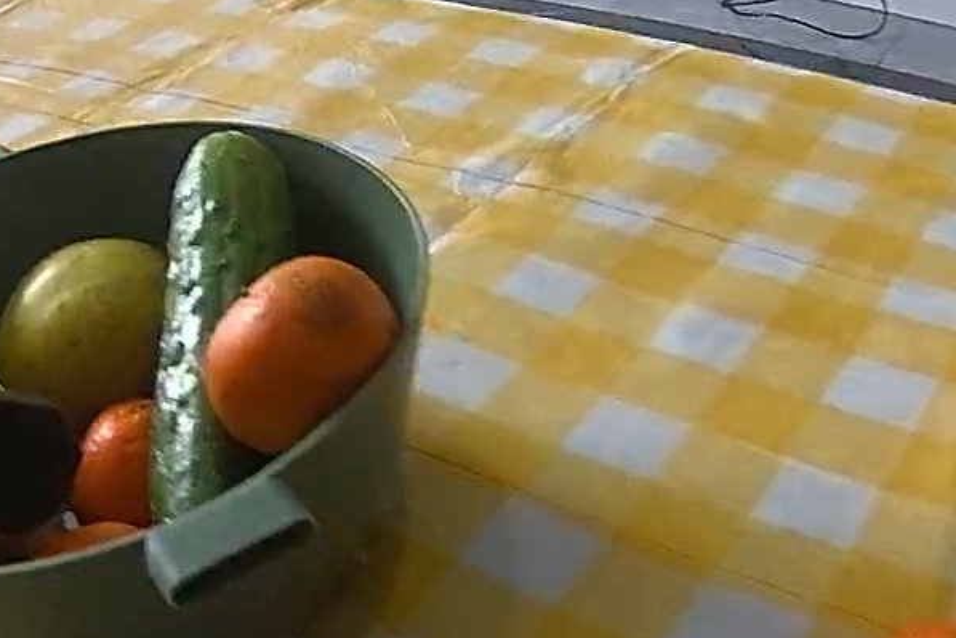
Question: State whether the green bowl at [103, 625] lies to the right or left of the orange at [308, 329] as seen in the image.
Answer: left

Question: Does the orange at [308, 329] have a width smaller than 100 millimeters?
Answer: Yep

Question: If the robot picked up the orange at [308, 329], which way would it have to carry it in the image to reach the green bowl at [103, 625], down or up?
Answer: down

